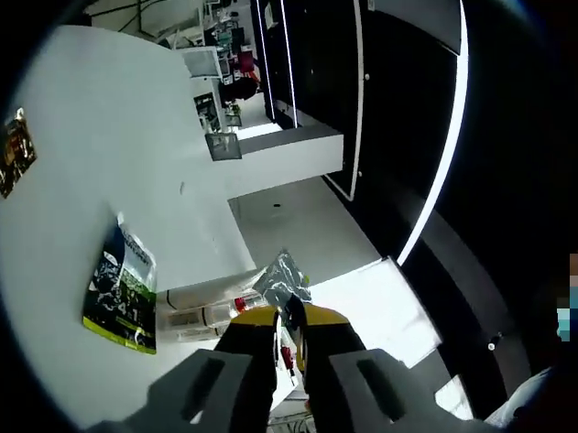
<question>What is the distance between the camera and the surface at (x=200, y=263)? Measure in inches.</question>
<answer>18.1 inches.</answer>
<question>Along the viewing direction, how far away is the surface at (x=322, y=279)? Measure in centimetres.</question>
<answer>270.6 centimetres.</answer>
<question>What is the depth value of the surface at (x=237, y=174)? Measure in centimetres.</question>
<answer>291.5 centimetres.</answer>
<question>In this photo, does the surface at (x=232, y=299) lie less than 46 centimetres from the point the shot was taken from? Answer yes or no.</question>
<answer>Yes.</answer>
